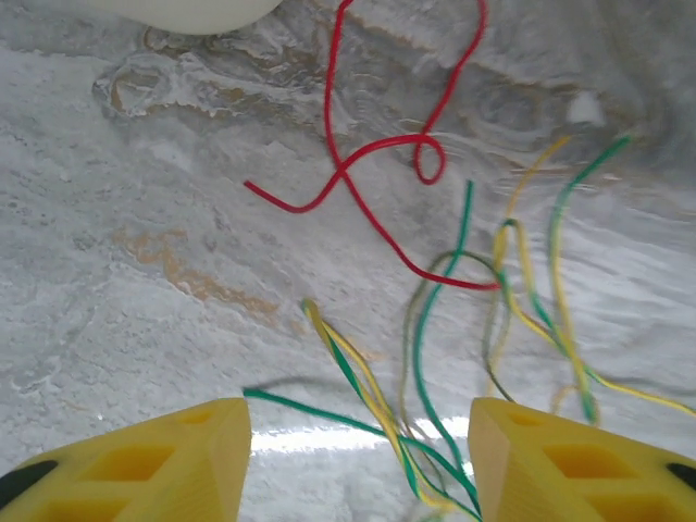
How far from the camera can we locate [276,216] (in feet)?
0.60

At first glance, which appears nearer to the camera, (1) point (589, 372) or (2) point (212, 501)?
(2) point (212, 501)

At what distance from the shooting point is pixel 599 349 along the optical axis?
22.6cm

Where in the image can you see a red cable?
(367, 149)

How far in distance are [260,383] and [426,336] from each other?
0.08 m

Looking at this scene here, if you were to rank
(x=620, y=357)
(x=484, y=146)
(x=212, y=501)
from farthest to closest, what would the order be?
(x=620, y=357)
(x=484, y=146)
(x=212, y=501)

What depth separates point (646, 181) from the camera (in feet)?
0.75

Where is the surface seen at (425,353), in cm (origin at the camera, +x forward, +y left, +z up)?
(20.2, -3.4, -4.4)

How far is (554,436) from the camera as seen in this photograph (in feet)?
0.24

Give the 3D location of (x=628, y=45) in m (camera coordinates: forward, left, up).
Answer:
(0.221, -0.144, 0.114)

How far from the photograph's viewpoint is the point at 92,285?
0.549ft

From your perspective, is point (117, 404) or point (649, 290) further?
point (649, 290)

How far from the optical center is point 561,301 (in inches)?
8.62

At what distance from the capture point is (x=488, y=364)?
21.0 cm

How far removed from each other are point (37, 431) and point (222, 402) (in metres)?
0.13

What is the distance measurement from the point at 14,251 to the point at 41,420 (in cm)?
6.6

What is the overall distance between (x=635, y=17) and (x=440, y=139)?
0.13 metres

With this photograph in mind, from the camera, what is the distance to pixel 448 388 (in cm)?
20.6
